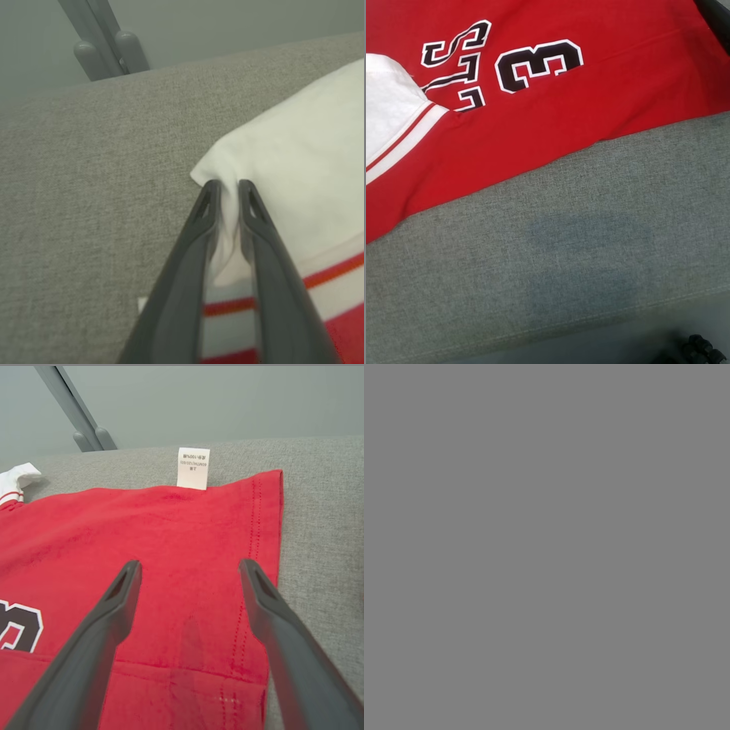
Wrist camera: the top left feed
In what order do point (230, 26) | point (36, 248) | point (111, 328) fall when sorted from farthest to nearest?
point (230, 26) > point (36, 248) > point (111, 328)

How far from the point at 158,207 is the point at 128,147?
37mm

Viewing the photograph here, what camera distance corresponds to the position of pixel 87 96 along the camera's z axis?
0.505ft

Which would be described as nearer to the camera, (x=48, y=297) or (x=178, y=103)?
(x=48, y=297)

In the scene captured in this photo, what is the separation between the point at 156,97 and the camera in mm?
137

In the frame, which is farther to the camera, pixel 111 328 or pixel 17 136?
pixel 17 136

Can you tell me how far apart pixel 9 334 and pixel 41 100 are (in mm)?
129

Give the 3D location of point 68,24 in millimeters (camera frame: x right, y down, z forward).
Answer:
(-161, -227, 367)

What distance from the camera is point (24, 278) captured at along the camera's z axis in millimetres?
100

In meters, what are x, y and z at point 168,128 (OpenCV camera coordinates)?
(-0.006, -0.026, 0.120)

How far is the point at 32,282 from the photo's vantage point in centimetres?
9.8

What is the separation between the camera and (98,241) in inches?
3.88

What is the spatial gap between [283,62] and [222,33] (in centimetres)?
33.6

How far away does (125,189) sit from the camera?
4.24 inches

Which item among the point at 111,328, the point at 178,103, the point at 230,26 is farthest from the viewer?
the point at 230,26

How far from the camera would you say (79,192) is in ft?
0.373

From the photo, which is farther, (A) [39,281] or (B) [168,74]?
(B) [168,74]

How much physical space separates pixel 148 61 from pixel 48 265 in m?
0.415

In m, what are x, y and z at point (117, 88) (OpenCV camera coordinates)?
(-0.037, -0.055, 0.151)

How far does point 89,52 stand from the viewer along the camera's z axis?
0.399 m

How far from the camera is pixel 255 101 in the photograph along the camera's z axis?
11.5cm

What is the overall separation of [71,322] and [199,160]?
0.072 m

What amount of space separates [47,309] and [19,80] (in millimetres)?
454
